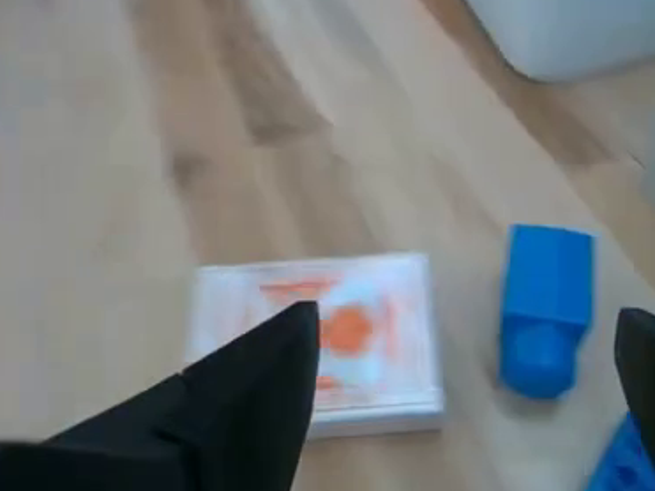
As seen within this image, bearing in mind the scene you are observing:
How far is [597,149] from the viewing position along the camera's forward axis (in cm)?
27.2

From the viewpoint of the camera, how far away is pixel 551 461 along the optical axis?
0.640 ft

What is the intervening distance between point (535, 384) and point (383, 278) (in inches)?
2.74

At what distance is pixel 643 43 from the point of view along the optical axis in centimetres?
28.7

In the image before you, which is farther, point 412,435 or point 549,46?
point 549,46

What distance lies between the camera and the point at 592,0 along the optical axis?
0.26m

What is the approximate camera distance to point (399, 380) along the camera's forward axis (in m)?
0.20

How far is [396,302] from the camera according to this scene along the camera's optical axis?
219 millimetres

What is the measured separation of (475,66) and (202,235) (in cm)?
17.8

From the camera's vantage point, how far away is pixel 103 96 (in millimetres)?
344

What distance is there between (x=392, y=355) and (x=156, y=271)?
0.389 ft

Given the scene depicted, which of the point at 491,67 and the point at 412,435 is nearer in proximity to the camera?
the point at 412,435

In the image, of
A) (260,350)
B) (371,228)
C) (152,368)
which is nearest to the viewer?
(260,350)

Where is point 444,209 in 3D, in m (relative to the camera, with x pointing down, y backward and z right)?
(-0.017, -0.265, 0.055)

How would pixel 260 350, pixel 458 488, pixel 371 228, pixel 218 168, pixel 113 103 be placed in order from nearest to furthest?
pixel 260 350 < pixel 458 488 < pixel 371 228 < pixel 218 168 < pixel 113 103

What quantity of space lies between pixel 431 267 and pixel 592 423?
3.52 inches

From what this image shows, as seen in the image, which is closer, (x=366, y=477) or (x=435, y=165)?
(x=366, y=477)

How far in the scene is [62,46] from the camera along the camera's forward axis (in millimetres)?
376

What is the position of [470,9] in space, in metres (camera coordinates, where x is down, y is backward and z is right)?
(-0.150, -0.351, 0.091)

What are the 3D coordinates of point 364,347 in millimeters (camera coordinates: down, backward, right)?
(37, -211, 14)

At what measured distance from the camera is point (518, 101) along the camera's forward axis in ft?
0.98

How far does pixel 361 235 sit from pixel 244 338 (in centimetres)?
17.5
